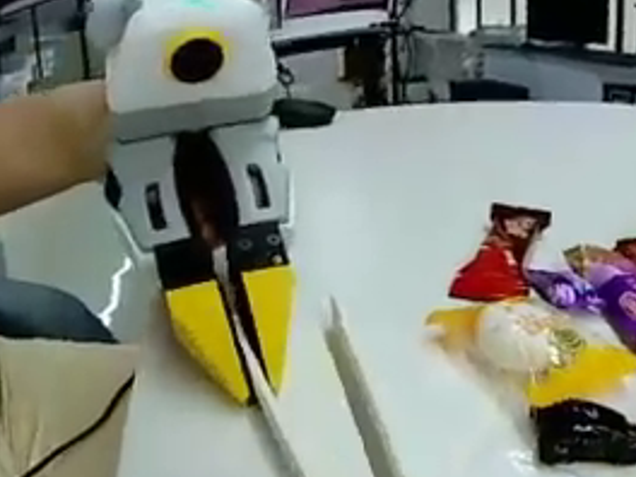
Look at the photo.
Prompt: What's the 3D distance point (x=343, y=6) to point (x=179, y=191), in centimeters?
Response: approx 83.0 cm

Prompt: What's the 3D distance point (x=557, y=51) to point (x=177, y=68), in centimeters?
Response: approx 271.8 cm

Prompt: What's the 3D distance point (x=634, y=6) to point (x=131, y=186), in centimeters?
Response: approx 450.3 cm

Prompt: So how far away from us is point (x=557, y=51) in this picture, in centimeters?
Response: About 238.1 cm.

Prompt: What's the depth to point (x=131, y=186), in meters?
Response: Close to 0.212 m.

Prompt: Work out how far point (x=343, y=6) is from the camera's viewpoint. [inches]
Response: It's 36.4 in away.

